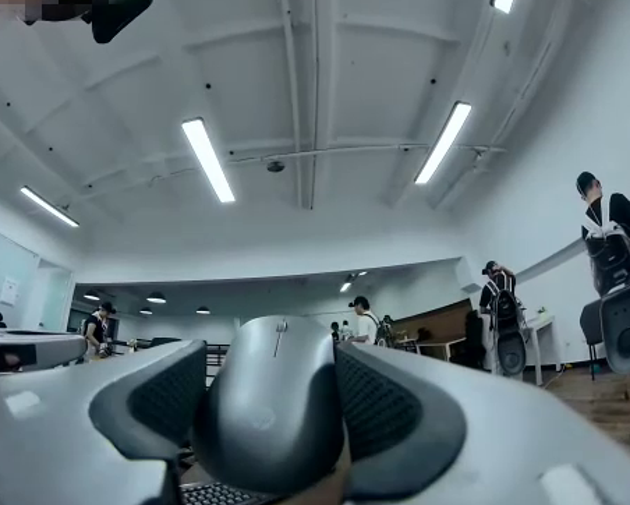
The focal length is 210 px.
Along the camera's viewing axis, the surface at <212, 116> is 2.20 meters out.
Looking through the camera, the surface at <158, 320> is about 4.94 meters away.
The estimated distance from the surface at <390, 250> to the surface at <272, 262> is 2.16 meters.
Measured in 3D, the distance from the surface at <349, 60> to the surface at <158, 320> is 7.15 meters.
